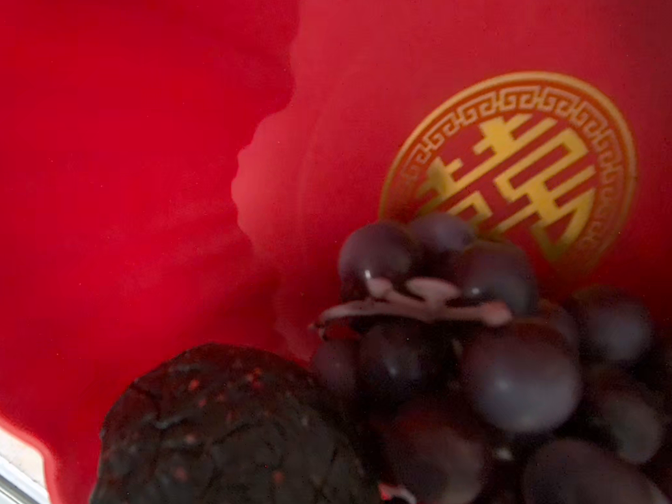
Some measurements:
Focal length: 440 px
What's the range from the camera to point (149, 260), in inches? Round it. 4 inches
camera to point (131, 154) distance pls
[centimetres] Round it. 9 centimetres
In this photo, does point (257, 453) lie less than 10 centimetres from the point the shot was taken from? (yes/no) Yes
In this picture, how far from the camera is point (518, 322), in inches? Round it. 4 inches
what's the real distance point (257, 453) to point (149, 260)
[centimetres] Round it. 6 centimetres
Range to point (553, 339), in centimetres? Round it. 9 centimetres
